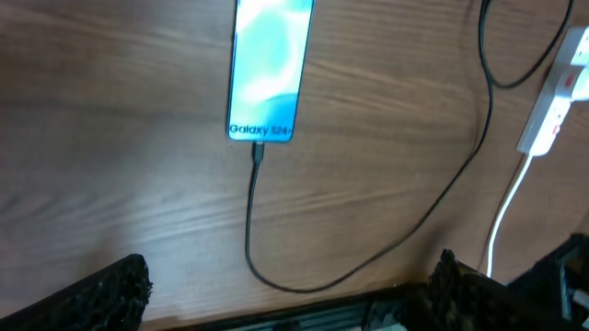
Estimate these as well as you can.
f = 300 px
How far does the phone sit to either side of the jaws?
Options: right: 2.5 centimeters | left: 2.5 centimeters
left: 2.5 centimeters
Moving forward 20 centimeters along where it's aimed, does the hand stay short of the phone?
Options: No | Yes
Yes
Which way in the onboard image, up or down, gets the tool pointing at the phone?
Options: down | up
up
